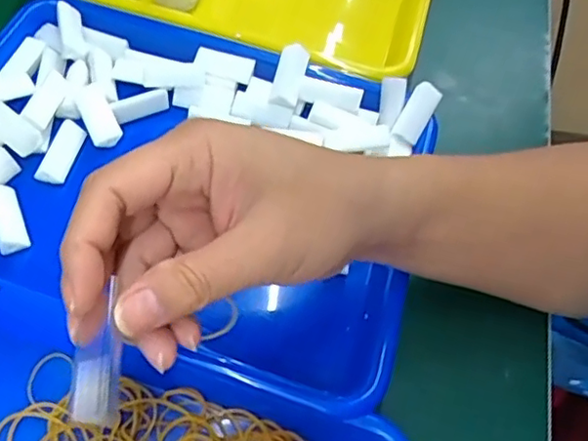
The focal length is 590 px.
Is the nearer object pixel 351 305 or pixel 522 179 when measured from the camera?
pixel 522 179

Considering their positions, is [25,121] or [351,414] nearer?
[351,414]

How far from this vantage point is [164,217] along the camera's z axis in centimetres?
26.9

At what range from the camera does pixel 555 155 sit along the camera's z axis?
1.184 ft

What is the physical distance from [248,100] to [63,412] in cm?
24.6

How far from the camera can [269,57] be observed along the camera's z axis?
17.64 inches

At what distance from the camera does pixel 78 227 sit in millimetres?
221

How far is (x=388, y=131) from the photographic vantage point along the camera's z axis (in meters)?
0.42

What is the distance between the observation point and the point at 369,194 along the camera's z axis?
10.87 inches

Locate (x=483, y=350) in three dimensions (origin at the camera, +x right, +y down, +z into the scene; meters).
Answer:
(0.117, 0.080, 0.382)

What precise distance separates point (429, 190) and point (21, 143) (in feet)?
0.85

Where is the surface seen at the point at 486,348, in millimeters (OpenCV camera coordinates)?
(119, 79, 383)

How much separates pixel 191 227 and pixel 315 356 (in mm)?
134

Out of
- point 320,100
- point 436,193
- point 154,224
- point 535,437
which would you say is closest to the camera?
point 154,224

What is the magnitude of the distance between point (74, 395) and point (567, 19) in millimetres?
643

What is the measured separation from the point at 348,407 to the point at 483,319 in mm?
114

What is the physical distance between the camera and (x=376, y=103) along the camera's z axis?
0.45m

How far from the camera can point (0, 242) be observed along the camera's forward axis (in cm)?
35.8

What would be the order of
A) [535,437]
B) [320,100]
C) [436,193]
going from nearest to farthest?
[436,193]
[535,437]
[320,100]

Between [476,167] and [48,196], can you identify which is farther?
[48,196]

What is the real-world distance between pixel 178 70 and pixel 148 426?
0.826 feet

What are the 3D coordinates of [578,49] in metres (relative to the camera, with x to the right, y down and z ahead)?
(0.337, -0.204, 0.726)

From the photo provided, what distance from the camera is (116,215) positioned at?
23.3cm
